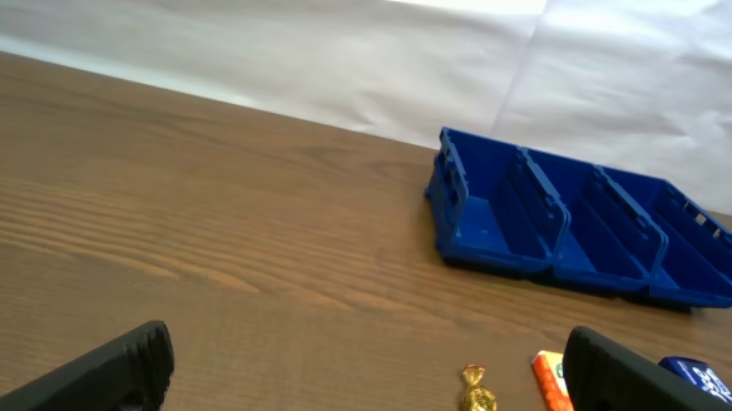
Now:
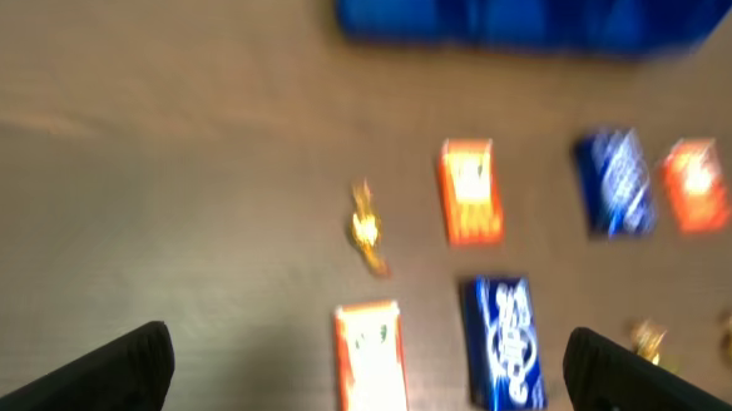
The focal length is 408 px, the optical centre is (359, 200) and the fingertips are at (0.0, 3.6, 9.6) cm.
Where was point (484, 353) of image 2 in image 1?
out of view
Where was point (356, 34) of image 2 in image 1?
[455, 255]
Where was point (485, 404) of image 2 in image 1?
out of view
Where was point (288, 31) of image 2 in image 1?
[401, 250]
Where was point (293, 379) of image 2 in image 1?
out of view
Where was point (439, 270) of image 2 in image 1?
out of view
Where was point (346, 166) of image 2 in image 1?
[451, 351]
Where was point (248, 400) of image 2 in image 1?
out of view
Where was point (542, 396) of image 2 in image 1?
out of view
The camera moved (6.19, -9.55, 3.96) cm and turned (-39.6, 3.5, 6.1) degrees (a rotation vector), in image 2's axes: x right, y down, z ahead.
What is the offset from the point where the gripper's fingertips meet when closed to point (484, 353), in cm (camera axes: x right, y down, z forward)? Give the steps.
In image 1: out of view, so can't triangulate
Depth by eye ≈ 24.2 cm
Right of the camera ≈ 7.5 cm
Down from the camera ≈ 9.2 cm
Offset = (right, down, depth) - fingertips = (7.5, 9.2, 24.2) - (0.0, 3.6, 9.6) = (7.5, 5.6, 14.6) cm
If I closed now, would that point be between the fingertips? no
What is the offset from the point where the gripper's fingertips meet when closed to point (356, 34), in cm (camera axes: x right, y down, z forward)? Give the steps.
In image 1: (455, 255)
Lens distortion: small
Corrected for the turn = (455, 255) rotated by (39.6, -3.5, -6.1) degrees = (431, -64)
Parallax in y = -64 - 34 = -98 px
Pixels from centre = -64 - 200 = -264 px
Depth = (focal length · move down - pixels from centre · move ahead) / parallax = (408 · (-9.55) - (-264) · 3.96) / (-98) = (-3896.4 - (-1045.44)) / (-98) = -2850.96 / (-98) = 29.1 cm
Right of the camera = (x - centre x) · depth / focal length = (356 - 359) · 29.1 / 408 = -0.2 cm
Down from the camera = (y - centre y) · depth / focal length = (34 - 200) · 29.1 / 408 = -11.8 cm
Offset = (right, down, depth) - fingertips = (-0.2, -11.8, 29.1) - (0.0, 3.6, 9.6) = (-0.2, -15.4, 19.5) cm
If I closed now, would that point be between the fingertips? no
